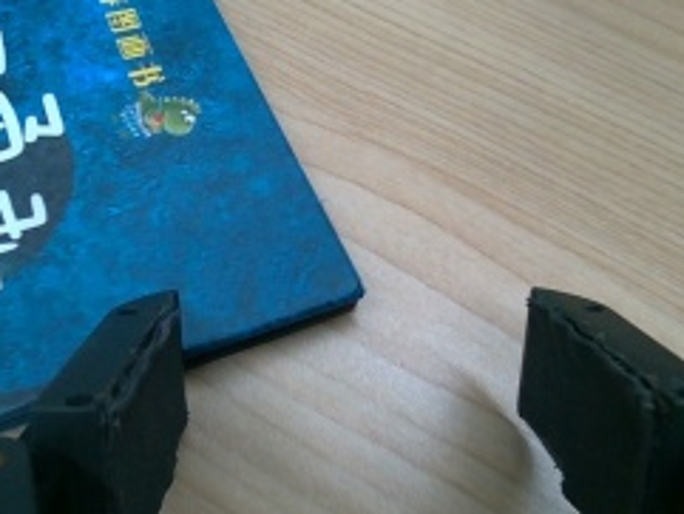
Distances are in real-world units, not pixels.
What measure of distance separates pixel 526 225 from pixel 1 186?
0.103 metres

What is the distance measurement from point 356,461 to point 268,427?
0.053 ft

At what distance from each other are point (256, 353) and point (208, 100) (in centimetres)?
5.3

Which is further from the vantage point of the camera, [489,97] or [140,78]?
[489,97]

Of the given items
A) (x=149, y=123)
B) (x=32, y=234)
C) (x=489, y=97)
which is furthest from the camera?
(x=489, y=97)

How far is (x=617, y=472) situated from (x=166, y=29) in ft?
0.423

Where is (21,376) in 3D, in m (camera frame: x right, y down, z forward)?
(-0.047, 0.017, 0.086)

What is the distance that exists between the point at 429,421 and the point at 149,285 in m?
0.054

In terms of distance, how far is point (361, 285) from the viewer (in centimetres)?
11.6

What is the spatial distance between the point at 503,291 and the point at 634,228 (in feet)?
0.116

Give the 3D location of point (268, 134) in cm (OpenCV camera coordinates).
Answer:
(-1.5, -2.4, 12.3)

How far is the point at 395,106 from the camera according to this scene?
0.148 meters

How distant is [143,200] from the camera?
0.106 meters

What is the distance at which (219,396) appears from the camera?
106 millimetres

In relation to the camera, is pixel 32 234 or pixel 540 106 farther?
pixel 540 106

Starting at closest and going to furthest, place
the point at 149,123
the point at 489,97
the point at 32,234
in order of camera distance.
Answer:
the point at 32,234
the point at 149,123
the point at 489,97

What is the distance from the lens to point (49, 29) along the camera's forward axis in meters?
0.142

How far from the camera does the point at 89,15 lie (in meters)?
0.146

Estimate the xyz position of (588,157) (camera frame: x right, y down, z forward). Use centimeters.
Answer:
(5.6, -2.3, 14.7)

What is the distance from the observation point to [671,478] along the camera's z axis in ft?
0.213

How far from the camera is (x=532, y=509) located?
10.3 centimetres

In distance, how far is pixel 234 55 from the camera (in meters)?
0.144
